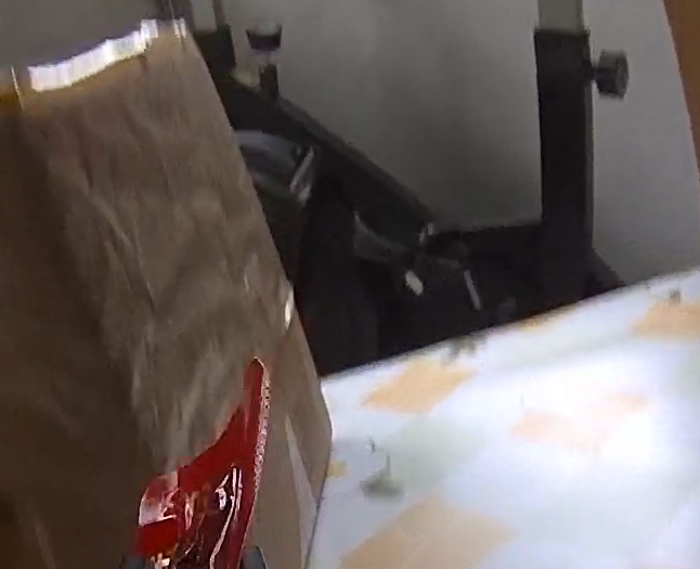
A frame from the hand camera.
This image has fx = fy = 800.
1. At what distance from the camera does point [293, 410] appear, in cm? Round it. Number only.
36
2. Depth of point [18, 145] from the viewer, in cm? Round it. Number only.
18
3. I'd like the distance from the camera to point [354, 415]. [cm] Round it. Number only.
45
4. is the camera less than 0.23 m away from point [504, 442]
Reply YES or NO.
NO
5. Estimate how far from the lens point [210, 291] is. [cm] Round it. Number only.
28
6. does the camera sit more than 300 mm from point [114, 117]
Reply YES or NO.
NO
